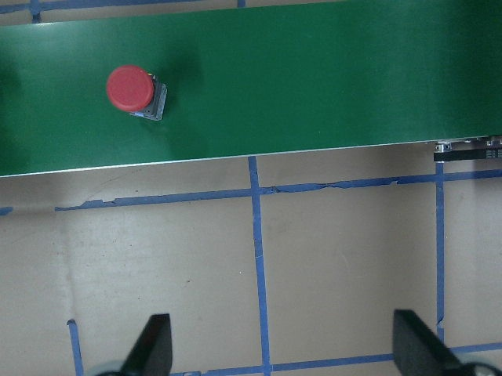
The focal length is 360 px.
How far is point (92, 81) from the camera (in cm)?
37.3
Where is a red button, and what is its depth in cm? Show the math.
Position in the image: (129, 85)
Opposite edges: (107, 88), (153, 88)
Size in the image = 153 - 107 = 46 px
Physical size ≈ 3.8 cm
Distance from the camera = focal length × physical size / size in the image = 360 × 3.8 / 46 = 29.7 cm
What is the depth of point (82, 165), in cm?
37.8
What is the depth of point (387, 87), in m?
0.382
